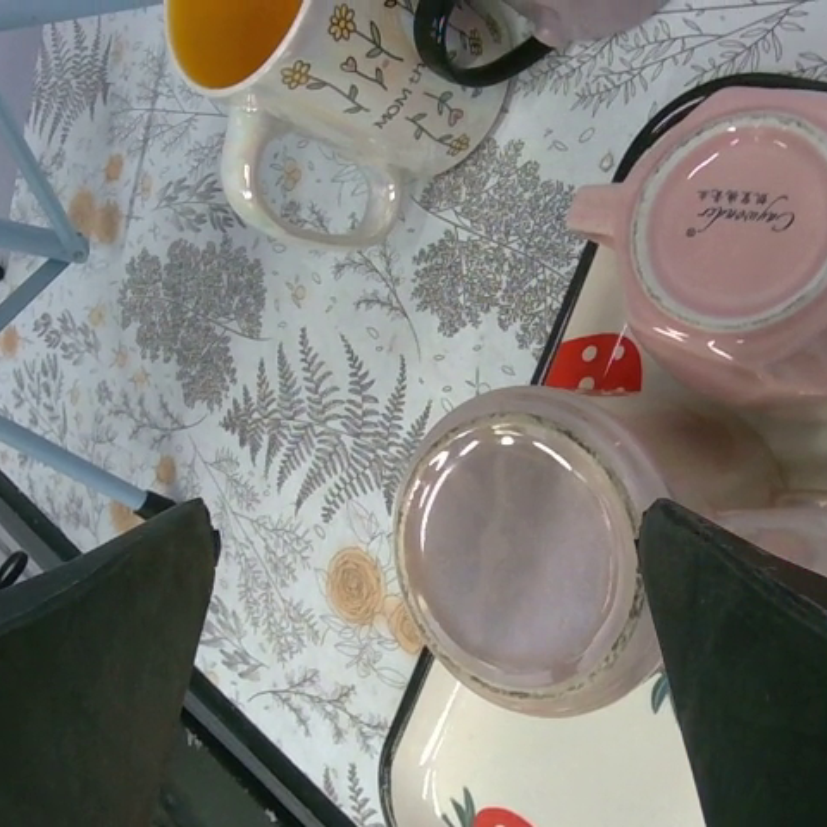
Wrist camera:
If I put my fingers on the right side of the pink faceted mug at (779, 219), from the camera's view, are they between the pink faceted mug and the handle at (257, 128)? No.
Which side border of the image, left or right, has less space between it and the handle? Left.
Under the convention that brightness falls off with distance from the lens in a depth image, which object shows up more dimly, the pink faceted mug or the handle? The handle.
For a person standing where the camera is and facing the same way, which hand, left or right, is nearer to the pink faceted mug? Right.
